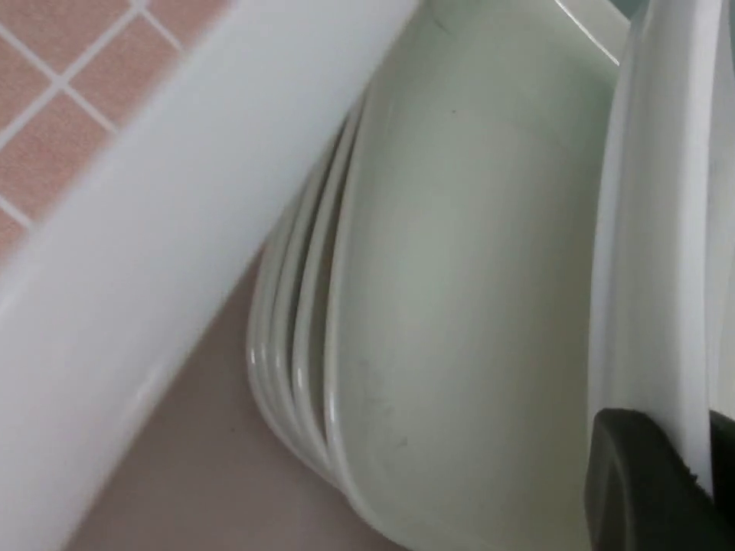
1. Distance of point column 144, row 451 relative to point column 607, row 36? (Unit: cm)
about 24.6 cm
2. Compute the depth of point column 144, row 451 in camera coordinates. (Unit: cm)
about 21.4 cm
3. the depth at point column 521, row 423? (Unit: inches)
about 10.5 in
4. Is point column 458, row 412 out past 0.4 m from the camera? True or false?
false
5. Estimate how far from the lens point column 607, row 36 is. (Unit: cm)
about 29.6 cm
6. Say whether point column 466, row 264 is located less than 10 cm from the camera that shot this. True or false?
false
